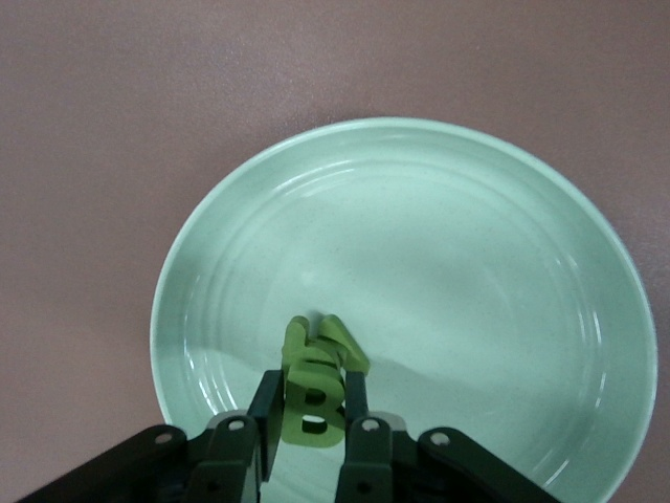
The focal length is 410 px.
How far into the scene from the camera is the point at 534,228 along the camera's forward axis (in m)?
0.160

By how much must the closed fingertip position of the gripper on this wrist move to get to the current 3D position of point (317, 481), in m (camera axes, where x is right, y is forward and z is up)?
(0.000, 0.035, -0.049)

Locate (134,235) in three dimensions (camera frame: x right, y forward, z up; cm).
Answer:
(-9.8, 19.4, 1.0)

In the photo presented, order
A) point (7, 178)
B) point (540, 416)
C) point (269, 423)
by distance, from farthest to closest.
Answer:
point (7, 178), point (540, 416), point (269, 423)

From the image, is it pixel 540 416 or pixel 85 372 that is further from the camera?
pixel 85 372

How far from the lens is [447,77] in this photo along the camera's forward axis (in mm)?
163

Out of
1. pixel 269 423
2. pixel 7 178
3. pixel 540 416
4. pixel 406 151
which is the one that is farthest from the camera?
pixel 7 178

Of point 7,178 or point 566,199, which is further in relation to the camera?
point 7,178

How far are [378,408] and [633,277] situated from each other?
0.384ft

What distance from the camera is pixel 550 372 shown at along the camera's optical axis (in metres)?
0.173

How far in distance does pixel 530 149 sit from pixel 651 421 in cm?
13.4

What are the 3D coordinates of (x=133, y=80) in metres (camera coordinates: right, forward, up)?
(-0.091, 0.180, 0.078)

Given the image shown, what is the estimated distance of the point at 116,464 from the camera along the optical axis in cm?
9.8

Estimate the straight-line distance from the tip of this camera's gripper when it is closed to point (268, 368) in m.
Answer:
0.038

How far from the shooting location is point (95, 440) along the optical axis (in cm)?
22.2

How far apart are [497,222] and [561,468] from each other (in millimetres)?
108

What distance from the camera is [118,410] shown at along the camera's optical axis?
216 mm

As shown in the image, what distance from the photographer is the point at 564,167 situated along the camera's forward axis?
0.164m

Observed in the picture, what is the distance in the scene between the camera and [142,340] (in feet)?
0.673

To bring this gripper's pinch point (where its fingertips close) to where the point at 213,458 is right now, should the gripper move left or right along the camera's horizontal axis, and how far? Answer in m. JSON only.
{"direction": "left", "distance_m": 0.020}

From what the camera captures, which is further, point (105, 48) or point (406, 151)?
point (105, 48)

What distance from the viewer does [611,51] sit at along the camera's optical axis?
0.154 metres

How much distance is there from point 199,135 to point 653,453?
250 mm

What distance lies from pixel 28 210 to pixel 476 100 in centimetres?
21.6

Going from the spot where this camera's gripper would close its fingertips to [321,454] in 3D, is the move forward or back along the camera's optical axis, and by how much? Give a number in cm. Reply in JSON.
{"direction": "forward", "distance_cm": 3.5}

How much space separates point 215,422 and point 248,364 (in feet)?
0.224

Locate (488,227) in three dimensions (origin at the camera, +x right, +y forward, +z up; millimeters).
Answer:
(61, 165, 11)
